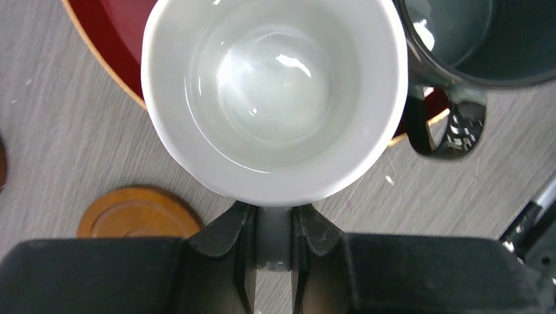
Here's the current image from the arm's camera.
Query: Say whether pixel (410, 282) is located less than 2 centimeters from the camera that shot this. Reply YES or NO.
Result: NO
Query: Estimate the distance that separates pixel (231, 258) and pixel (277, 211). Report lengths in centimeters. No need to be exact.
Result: approx. 3 centimeters
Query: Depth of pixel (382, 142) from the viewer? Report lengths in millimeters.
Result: approx. 93 millimeters
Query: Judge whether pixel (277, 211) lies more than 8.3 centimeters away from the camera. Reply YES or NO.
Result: YES
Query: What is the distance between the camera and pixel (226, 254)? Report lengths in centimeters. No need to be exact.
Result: approx. 7 centimeters
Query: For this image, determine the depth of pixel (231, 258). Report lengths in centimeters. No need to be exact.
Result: approx. 8 centimeters
